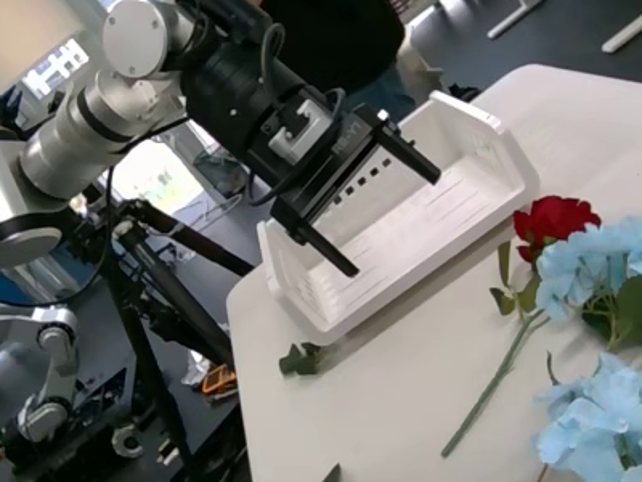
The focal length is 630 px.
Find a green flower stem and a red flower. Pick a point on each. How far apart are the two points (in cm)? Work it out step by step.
Green flower stem: at (528, 325), depth ≈ 66.5 cm
Red flower: at (552, 217), depth ≈ 65.5 cm
Offset across the image ≈ 11.6 cm
Depth offset = 66.5 - 65.5 = 1.0 cm
Straight-line distance = √(offset across the image² + depth offset²) = √(11.6² + 1.0²) = 11.6 cm
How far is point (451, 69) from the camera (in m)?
3.706
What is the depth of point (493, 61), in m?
3.405
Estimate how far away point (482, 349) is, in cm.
68.1
